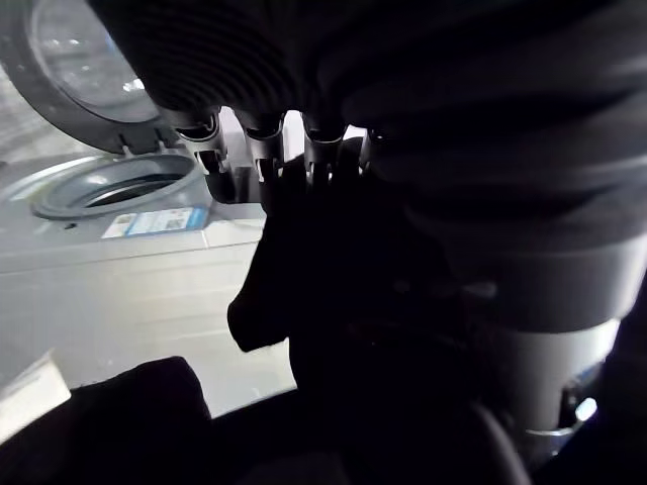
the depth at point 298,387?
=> Its depth is about 9.0 cm.
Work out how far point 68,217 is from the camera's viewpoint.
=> It's roughly 43.5 cm from the lens.
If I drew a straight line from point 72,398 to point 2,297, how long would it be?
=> Best guess: 49.2 cm.
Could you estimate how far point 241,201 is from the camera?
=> 15.0 cm.
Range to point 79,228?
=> Depth: 40.3 cm.
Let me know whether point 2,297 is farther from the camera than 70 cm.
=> no
